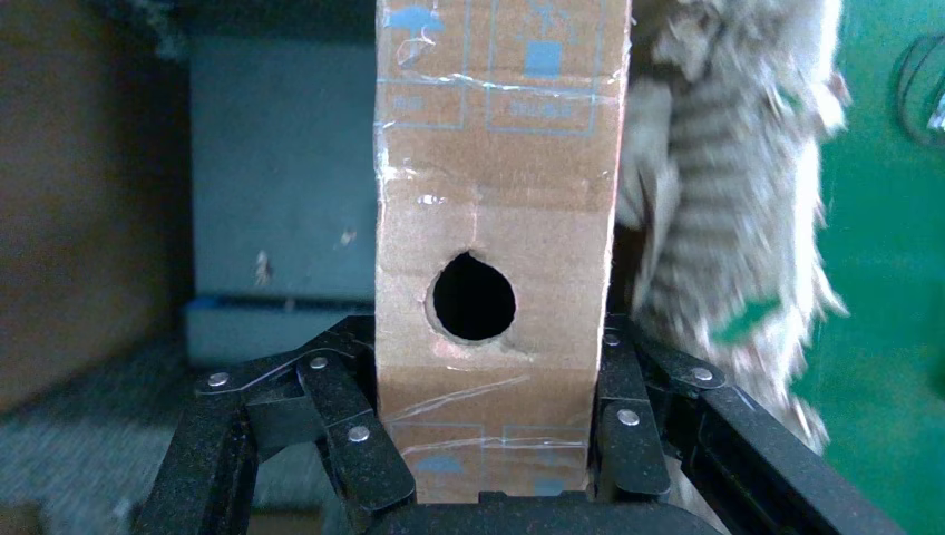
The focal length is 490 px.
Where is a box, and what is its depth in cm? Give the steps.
Pixel: (503, 69)
Opposite edges: (378, 248), (608, 252)
Size in the image = √((608 - 378)² + (252 - 248)²) = 230 px
Physical size ≈ 4.8 cm
Distance from the camera = focal length × physical size / size in the image = 490 × 4.8 / 230 = 10.2 cm
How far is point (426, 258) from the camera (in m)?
0.10
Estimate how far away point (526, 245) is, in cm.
10.0
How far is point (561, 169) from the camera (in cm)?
9.7
